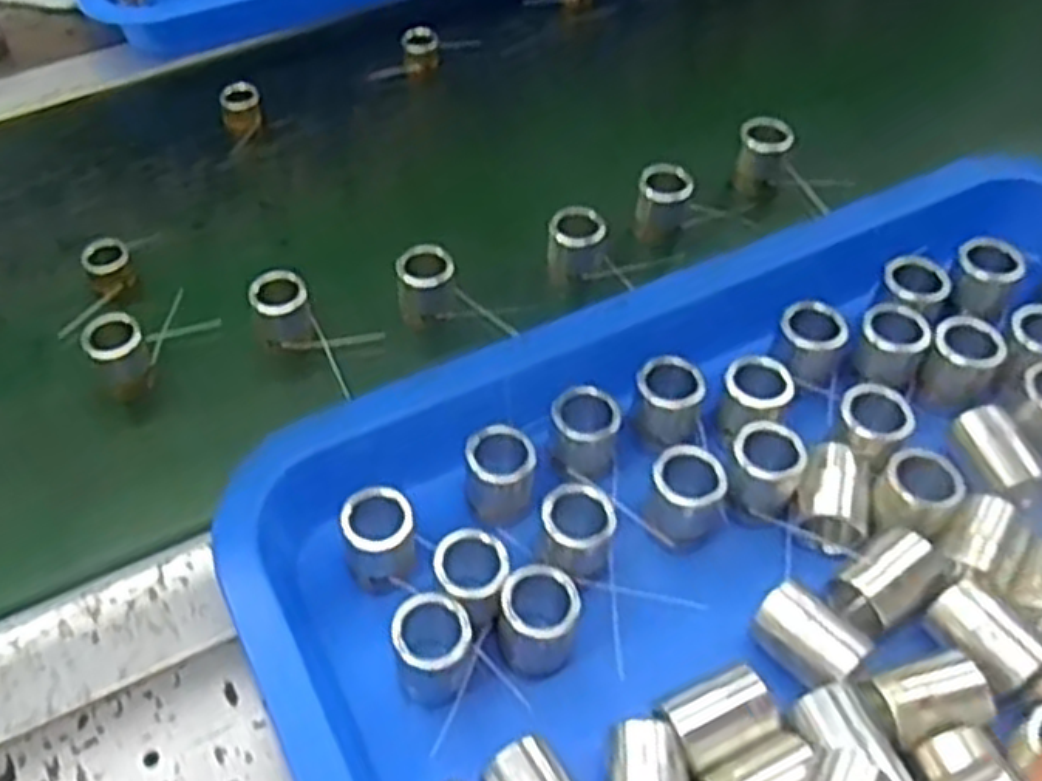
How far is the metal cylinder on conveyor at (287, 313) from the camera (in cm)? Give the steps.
Endpoints: (272, 269), (291, 347)
Actual size ≈ 3.3 cm
Apparent size = √((291 − 272)² + (347 − 269)²) = 80 px
Focal length ≈ 1020 px
Distance from the camera = focal length × actual size / apparent size = 1020 × 3.3 / 80 = 42.1 cm
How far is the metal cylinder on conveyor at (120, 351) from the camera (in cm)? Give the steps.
Endpoints: (98, 314), (140, 397)
Actual size ≈ 3.7 cm
Apparent size = √((140 − 98)² + (397 − 314)²) = 93 px
Distance from the camera = focal length × actual size / apparent size = 1020 × 3.7 / 93 = 40.6 cm
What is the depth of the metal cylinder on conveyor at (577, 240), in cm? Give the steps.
Endpoints: (574, 205), (574, 285)
Actual size ≈ 3.5 cm
Apparent size = 285 − 205 = 80 px
Distance from the camera = focal length × actual size / apparent size = 1020 × 3.5 / 80 = 44.6 cm
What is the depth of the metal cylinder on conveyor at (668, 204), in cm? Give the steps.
Endpoints: (672, 163), (651, 246)
Actual size ≈ 3.8 cm
Apparent size = √((672 − 651)² + (246 − 163)²) = 86 px
Distance from the camera = focal length × actual size / apparent size = 1020 × 3.8 / 86 = 45.1 cm
